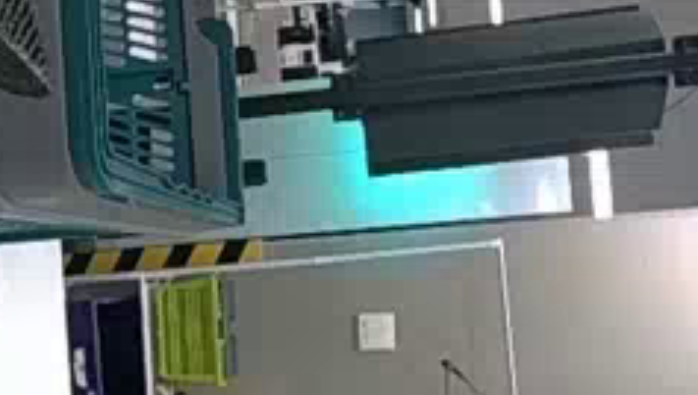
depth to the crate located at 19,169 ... 0.8 feet.
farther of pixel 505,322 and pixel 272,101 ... Pixel 505,322.
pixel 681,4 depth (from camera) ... 10.2 feet.
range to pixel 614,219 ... 7.2 feet.
